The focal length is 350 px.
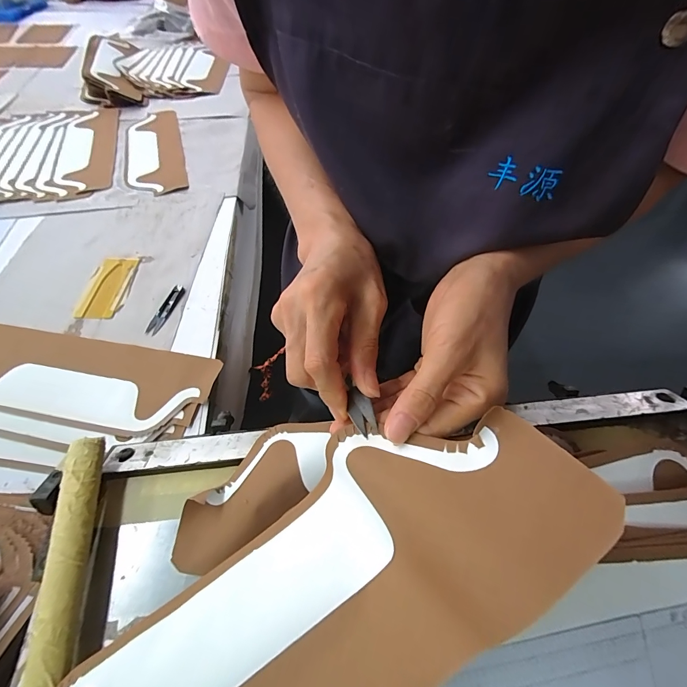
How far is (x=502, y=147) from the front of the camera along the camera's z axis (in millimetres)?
193

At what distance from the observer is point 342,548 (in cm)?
23.0

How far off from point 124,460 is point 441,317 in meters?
0.315

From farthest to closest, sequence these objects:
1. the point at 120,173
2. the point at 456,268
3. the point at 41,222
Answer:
the point at 120,173
the point at 41,222
the point at 456,268

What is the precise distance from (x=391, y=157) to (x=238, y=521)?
297 mm

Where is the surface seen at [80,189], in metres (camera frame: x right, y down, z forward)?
(-0.597, -0.349, 0.807)

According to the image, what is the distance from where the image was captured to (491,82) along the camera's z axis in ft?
0.579

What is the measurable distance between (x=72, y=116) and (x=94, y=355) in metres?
0.923

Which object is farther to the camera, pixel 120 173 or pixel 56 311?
pixel 120 173

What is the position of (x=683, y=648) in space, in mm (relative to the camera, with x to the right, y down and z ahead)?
(218, 196, 227)

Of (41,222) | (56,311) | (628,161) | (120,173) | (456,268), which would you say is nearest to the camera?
(628,161)

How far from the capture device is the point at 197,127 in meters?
0.990

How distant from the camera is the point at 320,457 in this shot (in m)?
0.309

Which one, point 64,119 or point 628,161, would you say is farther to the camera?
point 64,119

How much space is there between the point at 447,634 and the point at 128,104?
1421mm

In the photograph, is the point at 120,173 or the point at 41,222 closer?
the point at 41,222

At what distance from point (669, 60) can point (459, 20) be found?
9.0 centimetres

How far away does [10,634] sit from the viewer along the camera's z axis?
0.914 feet

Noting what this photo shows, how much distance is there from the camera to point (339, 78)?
0.212 meters

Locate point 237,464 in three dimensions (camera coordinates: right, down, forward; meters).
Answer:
(-0.098, 0.112, 0.327)

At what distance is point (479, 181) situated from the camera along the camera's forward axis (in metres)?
0.208

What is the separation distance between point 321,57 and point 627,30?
0.148m

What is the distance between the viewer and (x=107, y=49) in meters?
1.183
